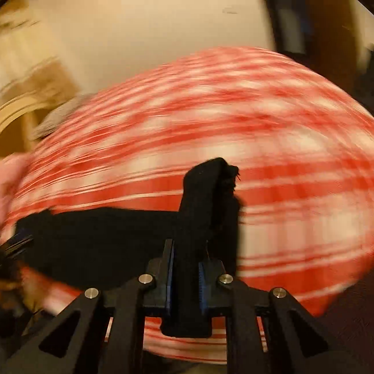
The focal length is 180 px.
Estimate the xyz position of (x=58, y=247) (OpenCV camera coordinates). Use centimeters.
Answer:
(-27.2, 12.3, 28.5)

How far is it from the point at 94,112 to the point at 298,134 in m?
0.943

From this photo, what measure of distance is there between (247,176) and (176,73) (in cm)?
81.7

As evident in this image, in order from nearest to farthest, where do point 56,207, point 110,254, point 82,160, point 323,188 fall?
point 323,188, point 110,254, point 56,207, point 82,160

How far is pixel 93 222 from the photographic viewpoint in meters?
0.300

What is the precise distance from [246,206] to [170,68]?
1076mm

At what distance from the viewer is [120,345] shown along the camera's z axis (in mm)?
39

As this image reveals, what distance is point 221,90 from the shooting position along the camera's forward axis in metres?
0.494

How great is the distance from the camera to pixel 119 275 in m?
0.226

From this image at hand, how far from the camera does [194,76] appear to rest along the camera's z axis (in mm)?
672

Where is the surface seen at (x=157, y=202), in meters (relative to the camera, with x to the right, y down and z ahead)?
(-0.049, 0.026, 0.288)

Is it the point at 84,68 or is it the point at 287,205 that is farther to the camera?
the point at 84,68

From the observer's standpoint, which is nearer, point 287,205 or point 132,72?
point 287,205

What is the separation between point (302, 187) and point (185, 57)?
1402 millimetres

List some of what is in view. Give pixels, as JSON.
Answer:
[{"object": "pants", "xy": [209, 187]}]

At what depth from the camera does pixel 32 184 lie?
1.900 ft

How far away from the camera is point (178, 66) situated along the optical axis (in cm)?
92.5

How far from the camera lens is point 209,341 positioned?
0.142 m
